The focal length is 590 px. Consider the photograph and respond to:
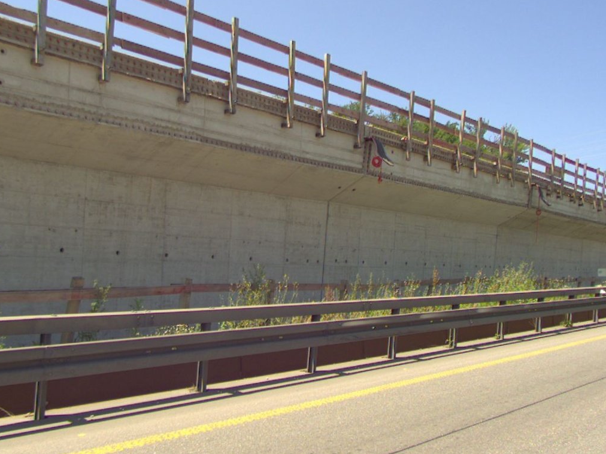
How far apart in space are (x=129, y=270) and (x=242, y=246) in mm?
2957

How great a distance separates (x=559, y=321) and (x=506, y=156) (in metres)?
5.57

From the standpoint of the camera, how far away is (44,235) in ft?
30.9

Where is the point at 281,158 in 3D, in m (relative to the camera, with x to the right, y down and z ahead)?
(-0.48, -1.34, 12.37)

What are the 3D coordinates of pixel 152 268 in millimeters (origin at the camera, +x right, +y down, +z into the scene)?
(-2872, 762, 11083)

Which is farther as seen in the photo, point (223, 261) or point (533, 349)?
point (223, 261)

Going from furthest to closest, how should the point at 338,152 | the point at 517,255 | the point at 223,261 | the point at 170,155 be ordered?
the point at 517,255 → the point at 338,152 → the point at 223,261 → the point at 170,155

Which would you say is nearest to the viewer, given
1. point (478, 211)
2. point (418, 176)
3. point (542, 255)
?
point (418, 176)

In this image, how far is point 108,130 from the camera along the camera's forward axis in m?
9.36

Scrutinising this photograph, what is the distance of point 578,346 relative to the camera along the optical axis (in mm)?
11654

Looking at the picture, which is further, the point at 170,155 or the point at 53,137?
the point at 170,155

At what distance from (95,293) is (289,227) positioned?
21.2 ft

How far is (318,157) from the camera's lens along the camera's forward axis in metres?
13.2

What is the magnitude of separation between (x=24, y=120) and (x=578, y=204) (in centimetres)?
2324

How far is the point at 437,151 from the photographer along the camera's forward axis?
56.4 feet

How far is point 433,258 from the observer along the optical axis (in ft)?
63.1

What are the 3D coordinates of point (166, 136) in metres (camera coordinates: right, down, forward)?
(-2.36, -1.52, 10.14)

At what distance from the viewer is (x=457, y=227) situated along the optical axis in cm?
2036

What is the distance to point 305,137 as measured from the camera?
42.3 feet

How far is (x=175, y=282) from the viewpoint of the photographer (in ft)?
31.2

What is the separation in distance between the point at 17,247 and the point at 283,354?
14.9 ft

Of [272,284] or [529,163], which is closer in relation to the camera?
[272,284]

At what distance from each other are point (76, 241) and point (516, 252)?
1854 cm
